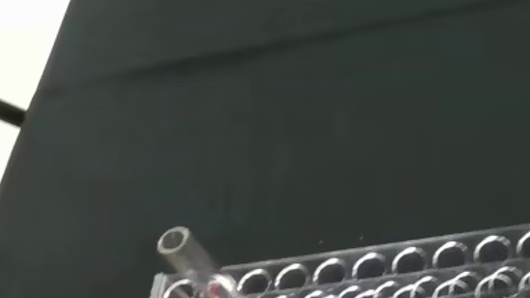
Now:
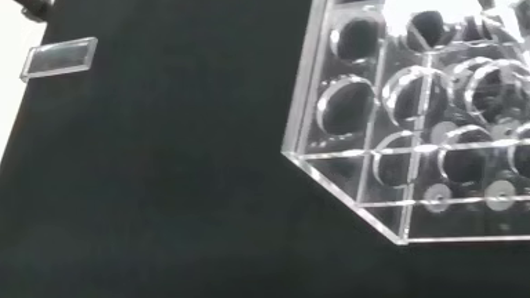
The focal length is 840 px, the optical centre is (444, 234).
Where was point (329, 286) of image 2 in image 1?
out of view
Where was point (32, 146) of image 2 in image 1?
out of view
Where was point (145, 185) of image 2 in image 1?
out of view
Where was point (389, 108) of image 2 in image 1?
out of view
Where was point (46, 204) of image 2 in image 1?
out of view
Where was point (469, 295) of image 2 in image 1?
out of view
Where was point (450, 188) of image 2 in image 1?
out of view
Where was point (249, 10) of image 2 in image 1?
out of view
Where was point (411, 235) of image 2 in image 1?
out of view
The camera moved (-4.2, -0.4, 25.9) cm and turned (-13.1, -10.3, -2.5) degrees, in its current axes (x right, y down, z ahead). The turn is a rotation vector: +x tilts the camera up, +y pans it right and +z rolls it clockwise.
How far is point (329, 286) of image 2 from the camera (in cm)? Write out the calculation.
In image 1: out of view, so can't triangulate
Depth by eye ~ 30.8 cm
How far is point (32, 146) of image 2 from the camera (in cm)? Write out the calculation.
In image 1: out of view, so can't triangulate
Depth by eye ~ 40.7 cm
